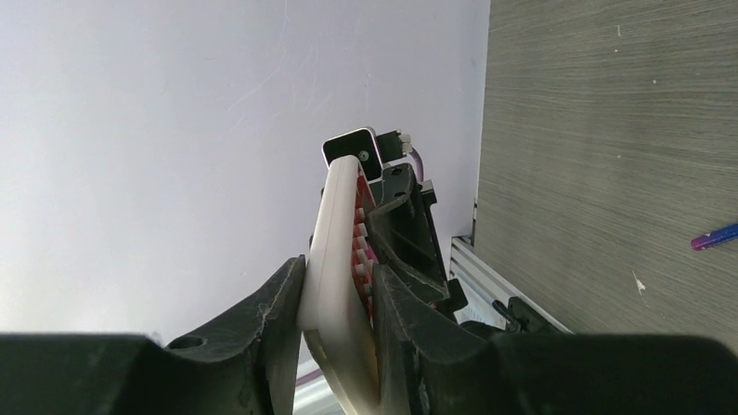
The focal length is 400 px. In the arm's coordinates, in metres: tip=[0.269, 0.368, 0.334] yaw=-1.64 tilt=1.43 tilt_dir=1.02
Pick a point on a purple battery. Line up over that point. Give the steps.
Purple battery: at (719, 239)
Going straight down, the gripper lands: right of the image
Offset right in the image: about -0.096 m
Offset up in the image: about -0.054 m
Image right, in the arm's axes = (cos(yaw), sin(yaw)) = (cos(-1.64), sin(-1.64)) = (-0.069, -0.998)
Image up, in the arm's axes = (-sin(yaw), cos(yaw)) = (0.998, -0.069)
Move = offset right * image right + offset up * image up = -0.096 * (-0.069, -0.998) + (-0.054) * (0.998, -0.069) = (-0.047, 0.100) m
New position = tip + move = (0.269, 0.368) + (-0.047, 0.100) = (0.222, 0.468) m
Distance to move = sqrt((-0.047)^2 + 0.100^2) = 0.110 m
Lined up to begin with (within 0.02 m)? 0.110 >= 0.02, so no
